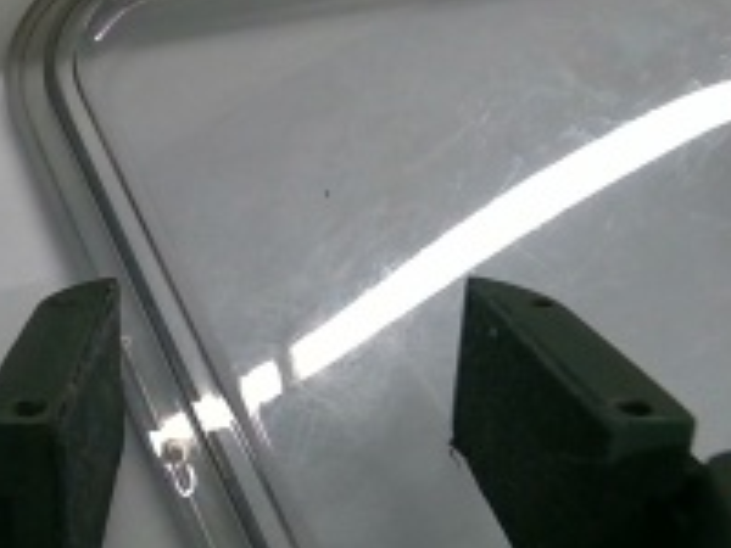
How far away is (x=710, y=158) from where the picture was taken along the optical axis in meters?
0.179

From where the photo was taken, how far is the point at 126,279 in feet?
0.376

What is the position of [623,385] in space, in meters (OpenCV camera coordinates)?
(0.021, 0.010, 0.072)

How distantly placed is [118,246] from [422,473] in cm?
5.6

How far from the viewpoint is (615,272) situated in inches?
6.01

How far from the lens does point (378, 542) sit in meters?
0.110

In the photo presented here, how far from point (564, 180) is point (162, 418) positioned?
0.300ft

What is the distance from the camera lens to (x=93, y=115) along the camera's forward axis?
0.416ft

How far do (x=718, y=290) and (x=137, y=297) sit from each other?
0.107 m

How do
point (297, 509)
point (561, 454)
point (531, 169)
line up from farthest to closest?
point (531, 169), point (297, 509), point (561, 454)

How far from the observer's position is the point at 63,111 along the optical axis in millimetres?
125

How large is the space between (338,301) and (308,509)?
0.034 metres

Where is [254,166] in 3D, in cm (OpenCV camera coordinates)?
(-1.9, -1.8, 13.4)

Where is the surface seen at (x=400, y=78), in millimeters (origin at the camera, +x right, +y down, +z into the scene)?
(6, -37, 158)

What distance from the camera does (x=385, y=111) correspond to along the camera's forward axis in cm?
15.2

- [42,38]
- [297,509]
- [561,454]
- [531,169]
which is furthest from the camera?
[531,169]

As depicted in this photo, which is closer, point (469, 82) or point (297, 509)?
point (297, 509)

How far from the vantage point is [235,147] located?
0.135 m

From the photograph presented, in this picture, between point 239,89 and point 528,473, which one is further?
point 239,89

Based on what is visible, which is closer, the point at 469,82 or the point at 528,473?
the point at 528,473

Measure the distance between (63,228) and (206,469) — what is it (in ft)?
0.139

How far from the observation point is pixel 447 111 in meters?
0.158

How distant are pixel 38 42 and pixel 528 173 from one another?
0.092m
